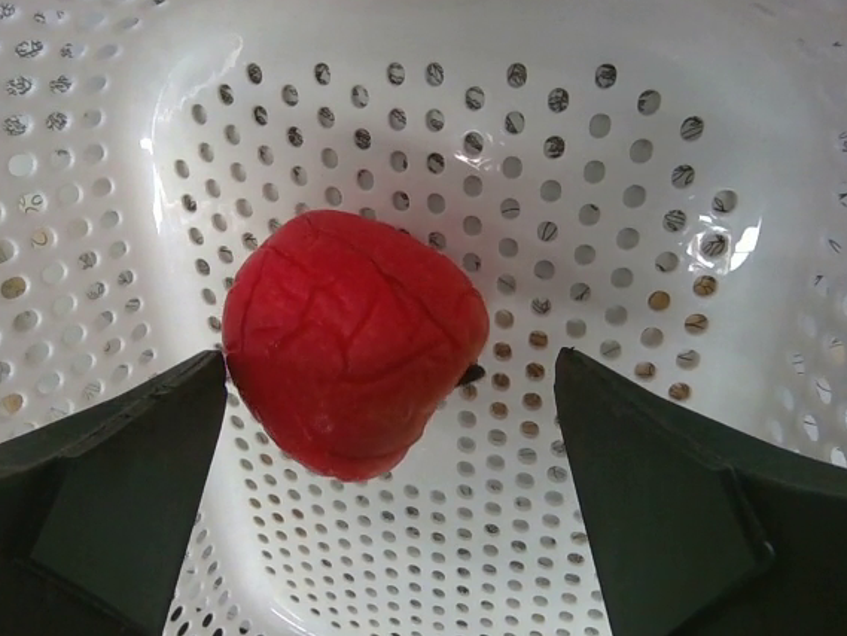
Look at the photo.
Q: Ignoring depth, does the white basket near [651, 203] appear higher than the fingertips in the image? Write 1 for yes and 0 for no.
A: 1
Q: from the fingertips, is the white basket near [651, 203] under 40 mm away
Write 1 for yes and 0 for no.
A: 0
